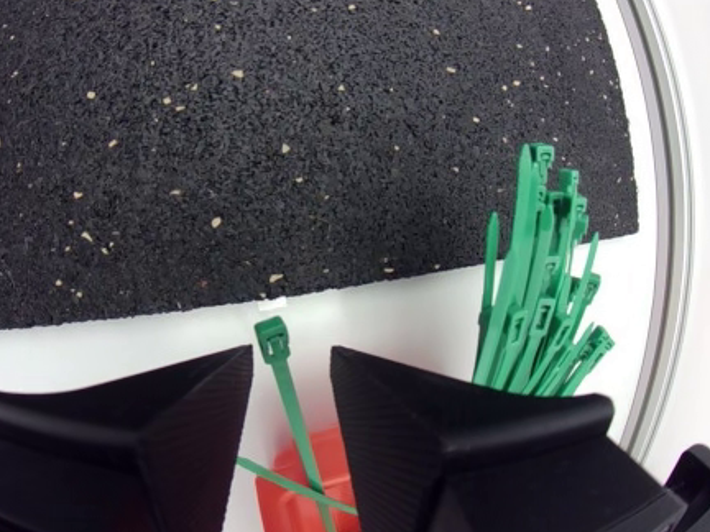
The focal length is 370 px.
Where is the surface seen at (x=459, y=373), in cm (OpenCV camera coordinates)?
(6.9, 6.9, 22.9)

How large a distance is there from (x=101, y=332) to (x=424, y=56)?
0.736ft

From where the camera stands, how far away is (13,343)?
13.7cm

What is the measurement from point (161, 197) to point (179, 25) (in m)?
0.087

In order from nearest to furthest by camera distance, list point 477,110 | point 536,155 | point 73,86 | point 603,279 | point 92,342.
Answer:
point 536,155
point 73,86
point 92,342
point 477,110
point 603,279

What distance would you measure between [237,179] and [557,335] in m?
0.149

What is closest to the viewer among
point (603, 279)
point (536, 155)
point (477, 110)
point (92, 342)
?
point (536, 155)

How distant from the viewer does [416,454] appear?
5.1cm

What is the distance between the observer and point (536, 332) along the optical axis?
12.4cm

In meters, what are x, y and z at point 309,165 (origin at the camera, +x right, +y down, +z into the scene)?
(-0.020, -0.047, 0.169)

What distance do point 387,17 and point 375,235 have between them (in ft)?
0.393

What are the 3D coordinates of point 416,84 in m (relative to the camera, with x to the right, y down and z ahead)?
(0.035, -0.095, 0.180)

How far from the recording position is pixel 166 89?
0.142m

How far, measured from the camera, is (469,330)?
0.225 meters

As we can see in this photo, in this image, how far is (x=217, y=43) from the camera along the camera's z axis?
146mm

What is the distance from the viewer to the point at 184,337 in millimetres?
171

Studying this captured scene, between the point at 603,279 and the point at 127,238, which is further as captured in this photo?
the point at 603,279

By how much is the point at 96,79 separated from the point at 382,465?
0.191 m

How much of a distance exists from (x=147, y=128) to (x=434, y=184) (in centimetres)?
14.5

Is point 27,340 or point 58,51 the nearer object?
point 58,51

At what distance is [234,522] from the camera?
0.200 meters

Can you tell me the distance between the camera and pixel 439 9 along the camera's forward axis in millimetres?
177
